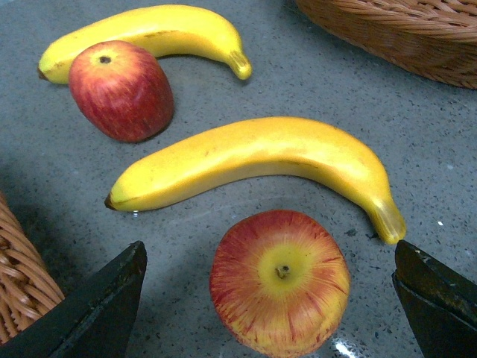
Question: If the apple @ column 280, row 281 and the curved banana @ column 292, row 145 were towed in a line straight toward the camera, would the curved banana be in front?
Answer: No.

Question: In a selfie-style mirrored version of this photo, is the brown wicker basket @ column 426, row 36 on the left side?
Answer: Yes.

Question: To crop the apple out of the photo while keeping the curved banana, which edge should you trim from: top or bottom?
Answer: Bottom.

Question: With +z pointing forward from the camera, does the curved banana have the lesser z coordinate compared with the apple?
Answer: No.

